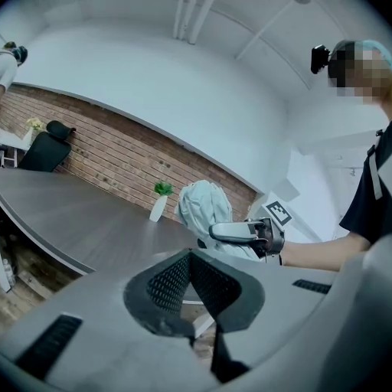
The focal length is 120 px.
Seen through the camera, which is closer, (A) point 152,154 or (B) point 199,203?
(B) point 199,203

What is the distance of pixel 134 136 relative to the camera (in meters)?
0.895

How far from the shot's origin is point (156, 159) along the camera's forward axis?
3.198ft

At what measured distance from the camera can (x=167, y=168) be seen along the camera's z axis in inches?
39.91

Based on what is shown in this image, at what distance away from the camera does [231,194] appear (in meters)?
1.251

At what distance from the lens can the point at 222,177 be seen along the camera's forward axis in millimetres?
1199

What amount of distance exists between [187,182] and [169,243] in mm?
630

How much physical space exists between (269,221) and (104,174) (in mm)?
1158

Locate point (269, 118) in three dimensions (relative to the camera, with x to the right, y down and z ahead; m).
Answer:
(0.991, -1.017, 1.225)

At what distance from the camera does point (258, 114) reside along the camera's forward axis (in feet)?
3.800

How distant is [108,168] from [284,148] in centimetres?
190.5

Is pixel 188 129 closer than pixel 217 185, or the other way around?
pixel 188 129

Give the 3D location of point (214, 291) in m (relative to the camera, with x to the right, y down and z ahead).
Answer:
(0.014, 0.072, 0.073)

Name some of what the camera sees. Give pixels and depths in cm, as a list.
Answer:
- umbrella (205, 208): 20.7 cm

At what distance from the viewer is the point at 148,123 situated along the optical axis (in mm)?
823

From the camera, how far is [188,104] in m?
0.896

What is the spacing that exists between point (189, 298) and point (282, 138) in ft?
6.176

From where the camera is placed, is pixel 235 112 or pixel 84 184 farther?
pixel 235 112
